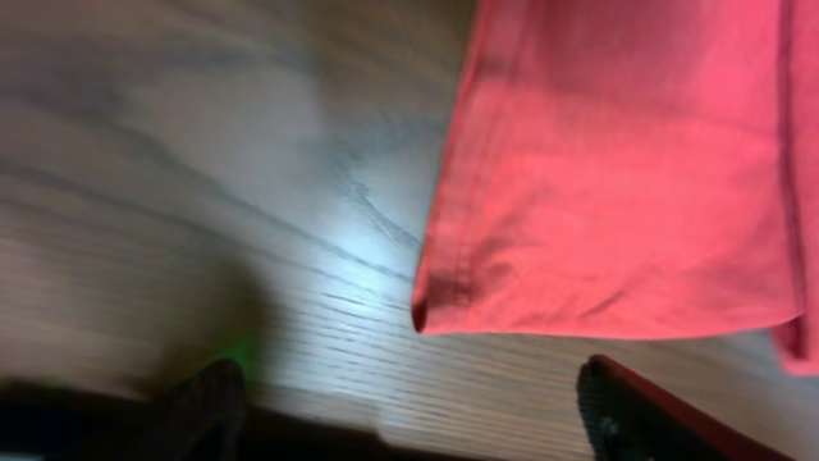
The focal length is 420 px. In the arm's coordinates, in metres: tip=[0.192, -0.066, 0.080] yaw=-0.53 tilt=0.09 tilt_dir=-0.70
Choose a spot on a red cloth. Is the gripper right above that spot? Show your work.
Red cloth: pixel (623, 215)
Going straight down, the gripper lands at: (392, 212)
Gap right in the picture ≈ 0.103 m
Gap up in the picture ≈ -0.004 m
Picture right, in the arm's axes = (cos(yaw), sin(yaw)) = (cos(-0.53), sin(-0.53)) = (0.863, -0.506)
Picture up, in the arm's axes = (-sin(yaw), cos(yaw)) = (0.506, 0.863)
Move = gap right × picture right + gap up × picture up = 0.103 × (0.863, -0.506) + (-0.004) × (0.506, 0.863) = (0.087, -0.056) m
Goal = tip + move = (0.192, -0.066) + (0.087, -0.056) = (0.279, -0.122) m
Distance to move = √(0.087² + (-0.056)²) = 0.103 m
Lined up (within 0.02 m)? 0.103 ≥ 0.02, so no
